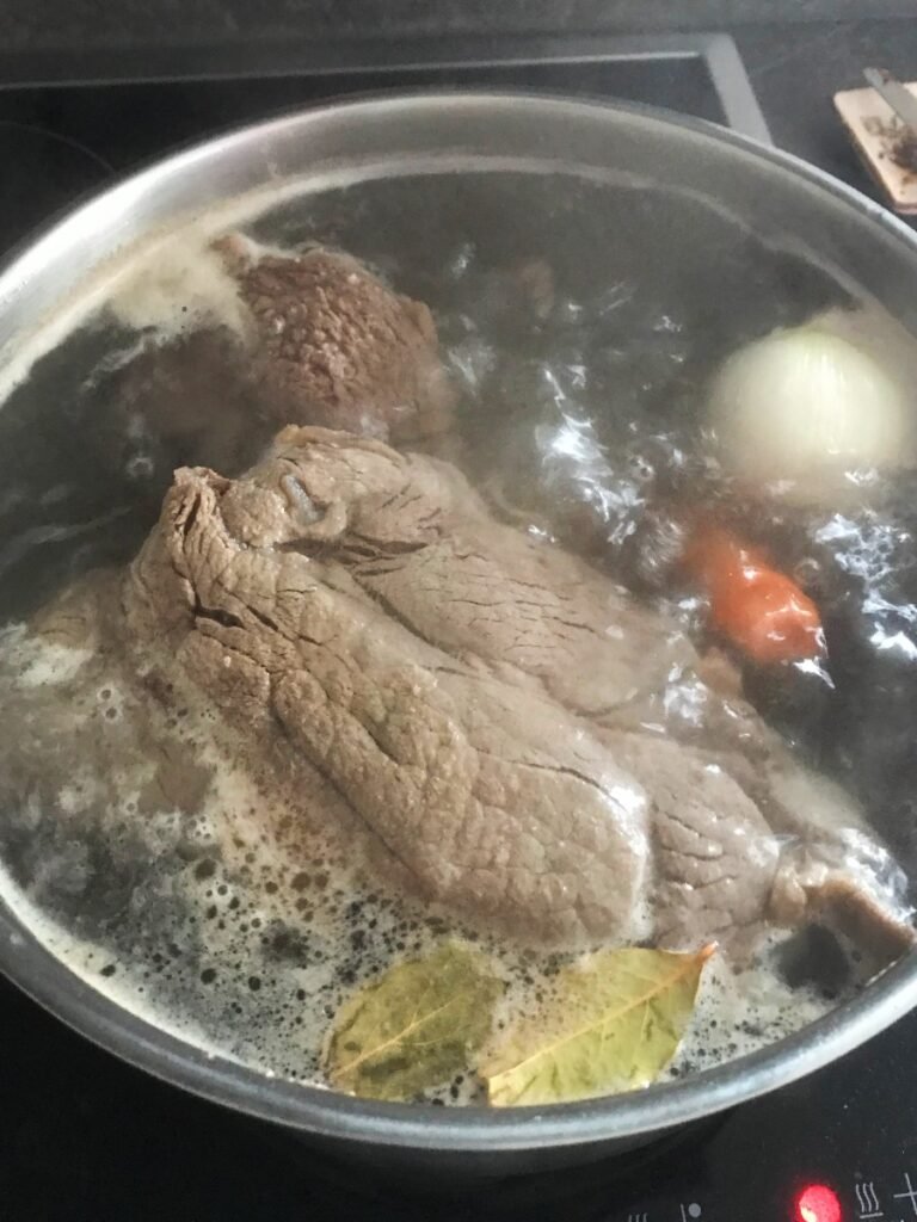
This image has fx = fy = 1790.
### Give me the width of the orange carrot piece at pixel x=754, y=600, please. [millimetres]
25 millimeters

### Estimate the distance between the camera and the large piece of meat at pixel x=284, y=364. [millimetres]
545 millimeters

### Planning a pinch grasp on the yellowed bay leaf at pixel x=598, y=1029: how wide is it in millimetres?
33 millimeters

